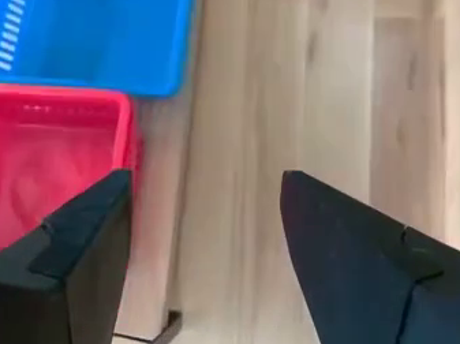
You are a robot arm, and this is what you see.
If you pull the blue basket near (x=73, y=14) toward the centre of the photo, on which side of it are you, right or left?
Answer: right
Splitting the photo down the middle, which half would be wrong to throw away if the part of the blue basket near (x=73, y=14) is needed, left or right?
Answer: left
